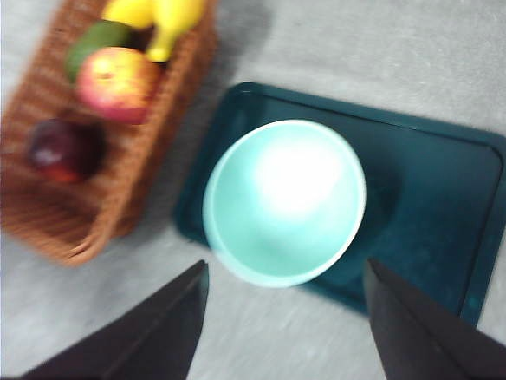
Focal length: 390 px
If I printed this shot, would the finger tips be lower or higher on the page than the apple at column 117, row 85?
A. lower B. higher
A
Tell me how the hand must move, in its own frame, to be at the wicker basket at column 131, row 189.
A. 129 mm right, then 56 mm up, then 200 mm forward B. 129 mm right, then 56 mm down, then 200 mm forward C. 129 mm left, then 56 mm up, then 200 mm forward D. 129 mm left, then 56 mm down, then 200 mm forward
D
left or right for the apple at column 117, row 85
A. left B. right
A
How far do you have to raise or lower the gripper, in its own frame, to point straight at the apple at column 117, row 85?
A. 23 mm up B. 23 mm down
A
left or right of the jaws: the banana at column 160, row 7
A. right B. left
B
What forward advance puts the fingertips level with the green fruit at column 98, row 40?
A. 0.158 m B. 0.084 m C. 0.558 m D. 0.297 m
D
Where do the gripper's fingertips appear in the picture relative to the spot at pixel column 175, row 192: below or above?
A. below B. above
A
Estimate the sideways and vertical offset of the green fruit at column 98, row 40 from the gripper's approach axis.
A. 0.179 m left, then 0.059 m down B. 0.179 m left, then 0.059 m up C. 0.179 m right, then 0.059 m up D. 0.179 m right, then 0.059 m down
B
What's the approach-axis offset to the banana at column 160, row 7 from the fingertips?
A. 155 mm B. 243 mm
B
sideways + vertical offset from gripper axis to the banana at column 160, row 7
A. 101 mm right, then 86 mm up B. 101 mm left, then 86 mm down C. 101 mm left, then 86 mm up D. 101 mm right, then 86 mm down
C
